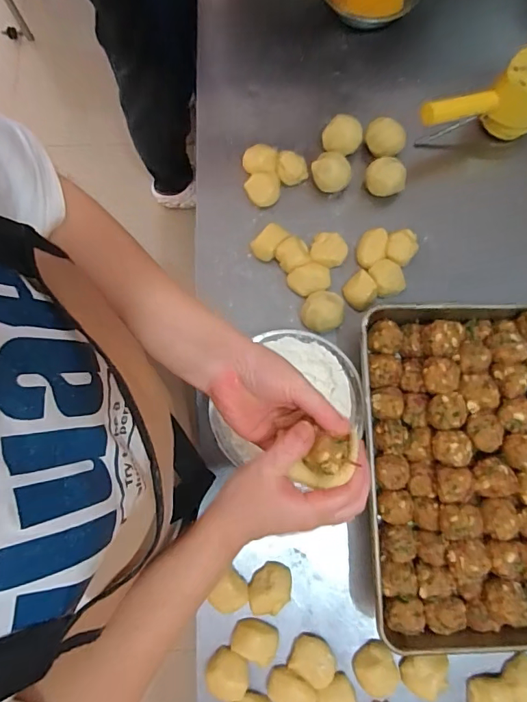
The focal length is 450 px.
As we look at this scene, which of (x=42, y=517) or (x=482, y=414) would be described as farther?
(x=482, y=414)

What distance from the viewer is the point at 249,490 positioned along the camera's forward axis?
0.358 m

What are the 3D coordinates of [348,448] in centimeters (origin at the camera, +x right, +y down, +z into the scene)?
(6.9, 7.9, 36.8)

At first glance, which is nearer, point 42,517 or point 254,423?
point 42,517

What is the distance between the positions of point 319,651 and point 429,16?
975mm

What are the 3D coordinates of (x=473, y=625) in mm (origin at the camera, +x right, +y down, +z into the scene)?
(243, 317, 523)

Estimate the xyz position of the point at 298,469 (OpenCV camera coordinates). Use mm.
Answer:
(29, 99, 376)

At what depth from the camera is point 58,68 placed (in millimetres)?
1817

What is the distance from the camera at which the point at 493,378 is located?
0.558 meters

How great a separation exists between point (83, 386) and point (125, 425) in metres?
0.058

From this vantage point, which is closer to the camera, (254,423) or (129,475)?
(129,475)

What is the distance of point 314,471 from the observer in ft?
1.229

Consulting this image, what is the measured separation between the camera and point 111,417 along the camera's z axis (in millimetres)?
291

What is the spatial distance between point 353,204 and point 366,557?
1.635ft

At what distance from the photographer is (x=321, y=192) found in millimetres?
672

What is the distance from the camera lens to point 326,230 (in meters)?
0.662

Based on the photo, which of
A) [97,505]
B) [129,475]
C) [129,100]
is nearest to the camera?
[97,505]

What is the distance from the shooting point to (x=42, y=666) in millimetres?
227

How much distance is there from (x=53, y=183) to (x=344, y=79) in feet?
1.887

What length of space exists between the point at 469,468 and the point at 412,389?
0.370 feet

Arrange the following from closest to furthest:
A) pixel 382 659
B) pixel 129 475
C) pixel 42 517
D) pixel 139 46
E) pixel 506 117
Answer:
pixel 42 517 → pixel 129 475 → pixel 382 659 → pixel 506 117 → pixel 139 46

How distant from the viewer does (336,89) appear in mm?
728

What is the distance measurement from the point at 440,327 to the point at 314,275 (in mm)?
182
